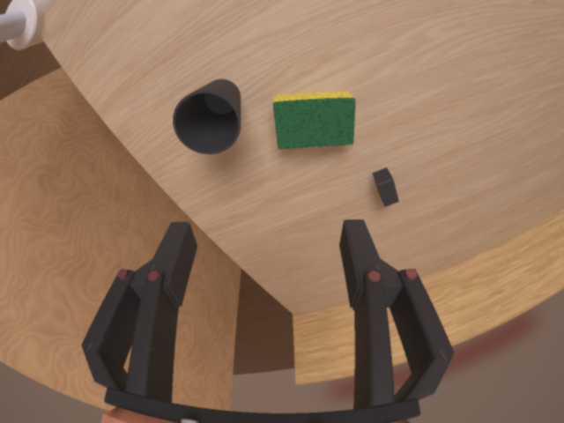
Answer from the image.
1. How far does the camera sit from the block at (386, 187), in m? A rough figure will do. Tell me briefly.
I'd say 0.39 meters.
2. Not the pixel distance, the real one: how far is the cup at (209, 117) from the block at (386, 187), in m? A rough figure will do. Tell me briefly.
They're about 0.28 meters apart.
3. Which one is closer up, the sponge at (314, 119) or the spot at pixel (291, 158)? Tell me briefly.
The sponge at (314, 119) is in front.
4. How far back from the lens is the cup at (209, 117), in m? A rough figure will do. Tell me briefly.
0.32 meters from the camera.
